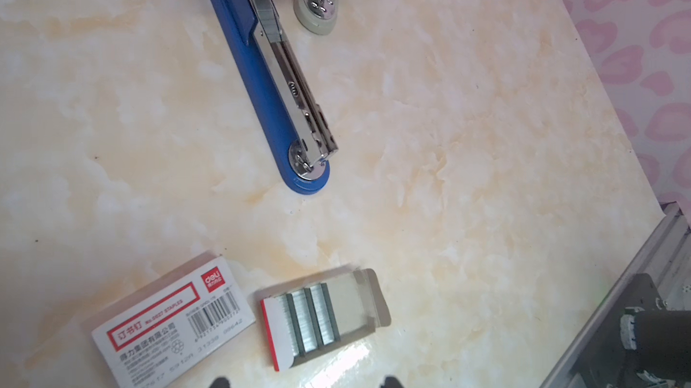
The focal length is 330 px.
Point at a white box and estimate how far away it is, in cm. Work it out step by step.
Position in the image: (173, 327)
Edge pixels: (148, 284), (195, 364)
Size in pixels = √((195 - 148)² + (364 - 284)²) = 93 px
Actual size ≈ 4.6 cm
Depth = focal length · actual size / size in pixels = 330 · 4.6 / 93 = 16.3 cm
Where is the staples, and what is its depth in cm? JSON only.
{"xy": [308, 318], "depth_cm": 20.5}
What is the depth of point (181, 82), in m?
0.206
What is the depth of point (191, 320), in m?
0.167
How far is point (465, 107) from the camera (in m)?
0.333
